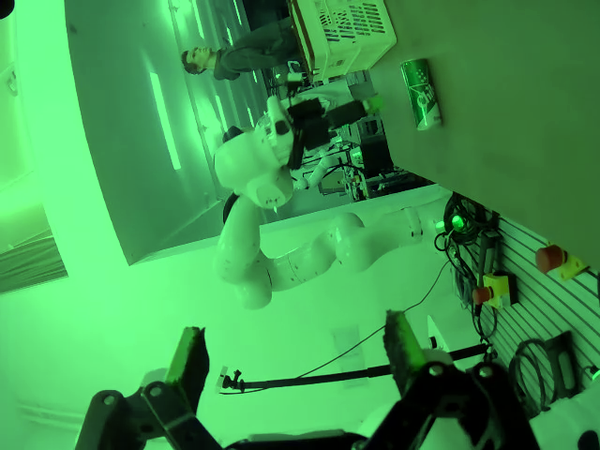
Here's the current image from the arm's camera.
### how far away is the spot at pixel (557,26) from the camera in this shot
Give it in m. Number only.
0.20

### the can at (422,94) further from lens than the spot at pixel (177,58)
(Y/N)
N.

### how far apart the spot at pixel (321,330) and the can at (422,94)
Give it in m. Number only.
1.78

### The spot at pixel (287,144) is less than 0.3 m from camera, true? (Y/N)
N.

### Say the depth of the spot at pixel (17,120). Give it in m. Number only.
2.34

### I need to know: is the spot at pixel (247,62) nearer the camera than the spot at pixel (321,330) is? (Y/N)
Y.

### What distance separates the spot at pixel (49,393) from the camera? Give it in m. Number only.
2.47

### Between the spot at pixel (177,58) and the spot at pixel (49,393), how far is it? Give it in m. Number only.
3.86

